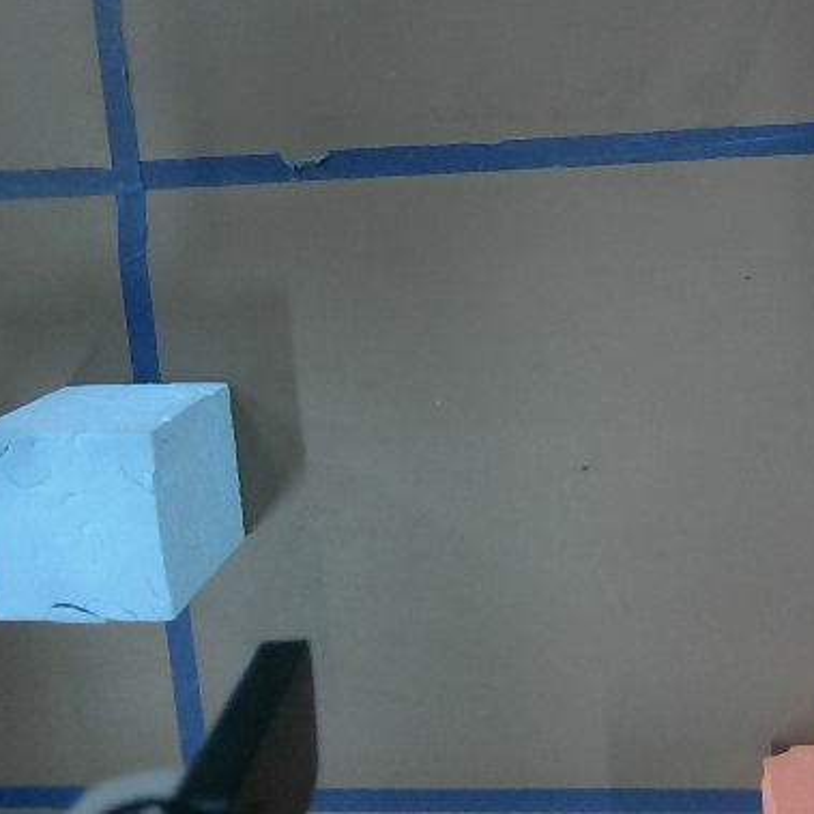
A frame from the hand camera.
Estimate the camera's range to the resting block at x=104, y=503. 30.1 centimeters
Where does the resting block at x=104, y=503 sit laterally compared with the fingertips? 14.3 centimeters left
